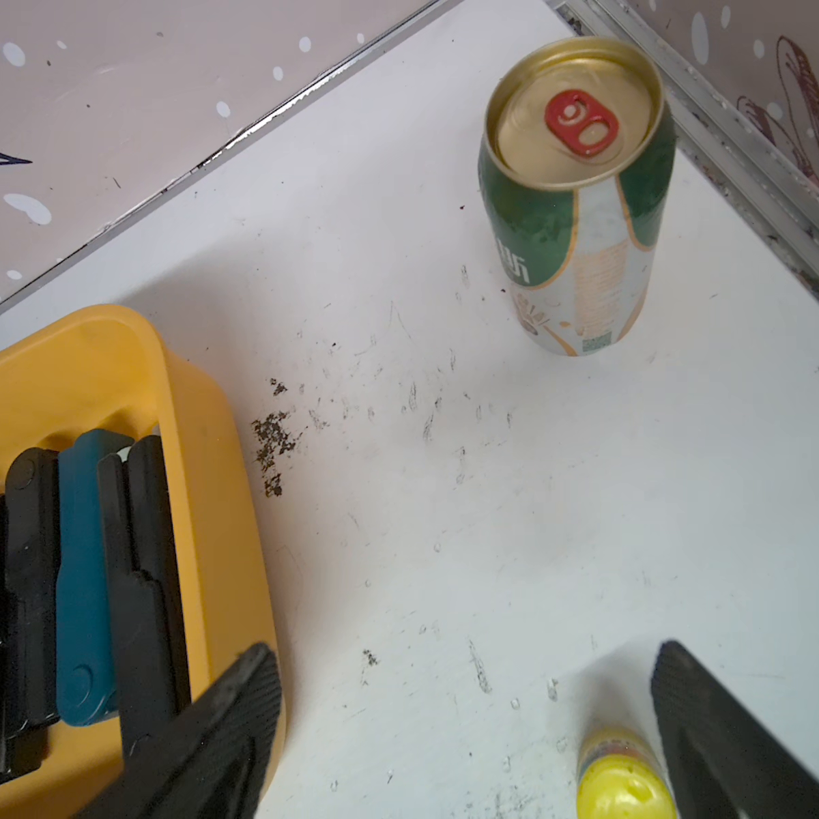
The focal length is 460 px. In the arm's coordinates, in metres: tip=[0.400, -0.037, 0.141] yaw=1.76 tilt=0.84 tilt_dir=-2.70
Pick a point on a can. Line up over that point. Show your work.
Can: at (575, 157)
Where the gripper would land: (541, 619)
Gap right in the picture ≈ 0.030 m
Gap up in the picture ≈ 0.129 m
Picture right, in the arm's axes = (cos(yaw), sin(yaw)) = (cos(1.76), sin(1.76)) = (-0.188, 0.982)
Picture up, in the arm's axes = (-sin(yaw), cos(yaw)) = (-0.982, -0.188)
Move = gap right · picture right + gap up · picture up = 0.030 · (-0.188, 0.982) + 0.129 · (-0.982, -0.188) = (-0.132, 0.005) m
New position = tip + move = (0.400, -0.037) + (-0.132, 0.005) = (0.268, -0.032) m
Distance to move = √((-0.132)² + 0.005²) = 0.132 m
Lined up already (within 0.02 m)? 0.132 ≥ 0.02, so no
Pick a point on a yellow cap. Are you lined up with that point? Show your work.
Yellow cap: at (621, 789)
Where the gripper would land: (541, 619)
Gap right in the picture ≈ 0.029 m
Gap up in the picture ≈ -0.047 m
Picture right, in the arm's axes = (cos(yaw), sin(yaw)) = (cos(1.76), sin(1.76)) = (-0.188, 0.982)
Picture up, in the arm's axes = (-sin(yaw), cos(yaw)) = (-0.982, -0.188)
Move = gap right · picture right + gap up · picture up = 0.029 · (-0.188, 0.982) + (-0.047) · (-0.982, -0.188) = (0.041, 0.037) m
New position = tip + move = (0.400, -0.037) + (0.041, 0.037) = (0.441, 0.000) m
Distance to move = √(0.041² + 0.037²) = 0.055 m
Lined up (within 0.02 m)? 0.055 ≥ 0.02, so no
